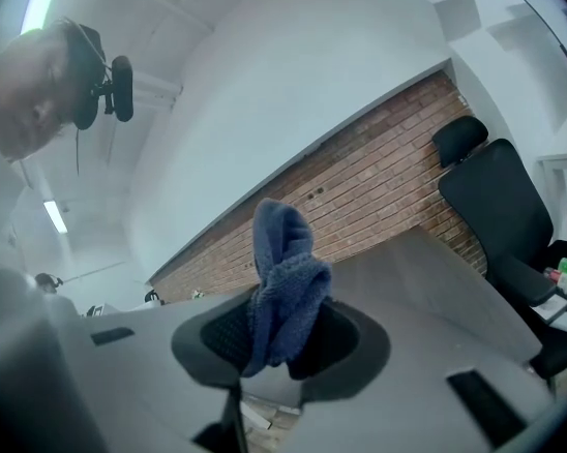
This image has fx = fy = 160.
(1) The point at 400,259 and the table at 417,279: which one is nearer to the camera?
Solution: the table at 417,279
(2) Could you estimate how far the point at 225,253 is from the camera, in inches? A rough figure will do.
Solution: 56 inches
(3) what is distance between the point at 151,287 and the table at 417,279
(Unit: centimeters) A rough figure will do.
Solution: 467 centimeters
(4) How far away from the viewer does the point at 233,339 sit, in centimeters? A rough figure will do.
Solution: 7 centimeters
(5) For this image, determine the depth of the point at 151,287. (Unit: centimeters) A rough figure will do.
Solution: 304 centimeters
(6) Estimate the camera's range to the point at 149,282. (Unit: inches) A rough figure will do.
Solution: 117 inches
